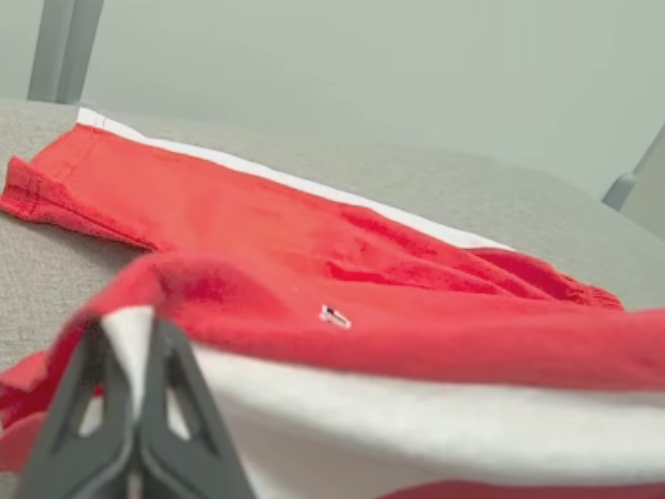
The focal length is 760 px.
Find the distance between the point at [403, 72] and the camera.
988 mm

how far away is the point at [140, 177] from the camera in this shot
371 mm

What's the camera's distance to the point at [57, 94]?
755 mm

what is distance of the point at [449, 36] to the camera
994 mm

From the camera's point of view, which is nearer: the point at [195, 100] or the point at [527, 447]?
the point at [527, 447]

